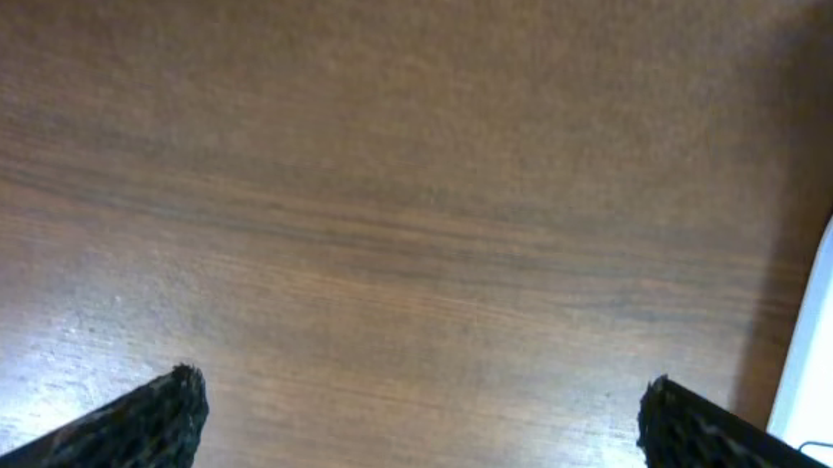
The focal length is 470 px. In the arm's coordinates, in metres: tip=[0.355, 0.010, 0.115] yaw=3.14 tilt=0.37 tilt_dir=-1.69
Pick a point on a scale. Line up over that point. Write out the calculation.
Scale: at (830, 409)
Spot straight below the gripper: (418, 284)
Offset right in the image ≈ 0.191 m
Offset up in the image ≈ -0.056 m
Image right, in the arm's axes = (cos(yaw), sin(yaw)) = (cos(3.14), sin(3.14)) = (-1.000, 0.002)
Image up, in the arm's axes = (-sin(yaw), cos(yaw)) = (-0.002, -1.000)
Move = offset right × image right + offset up × image up = 0.191 × (-1.000, 0.002) + (-0.056) × (-0.002, -1.000) = (-0.191, 0.056) m
Target = tip + move = (0.355, 0.010) + (-0.191, 0.056) = (0.164, 0.066) m
Length of the move = √((-0.191)² + 0.056²) = 0.199 m
Lined up to begin with (within 0.02 m)? 0.199 ≥ 0.02, so no
